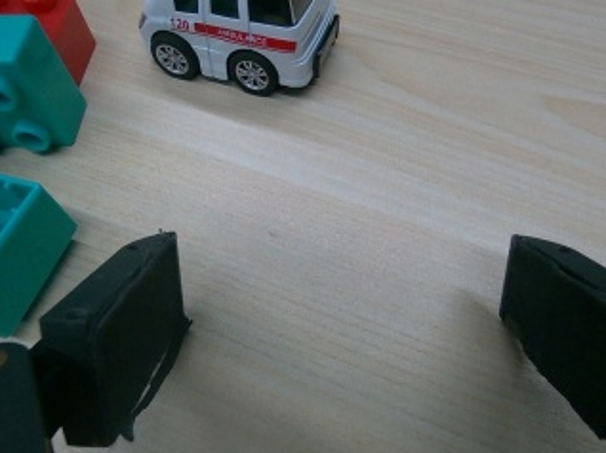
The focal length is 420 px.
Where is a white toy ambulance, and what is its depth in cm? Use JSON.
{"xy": [252, 42], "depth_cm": 12.5}
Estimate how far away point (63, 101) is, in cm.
12.3
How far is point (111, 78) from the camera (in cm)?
14.4
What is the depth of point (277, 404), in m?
0.093
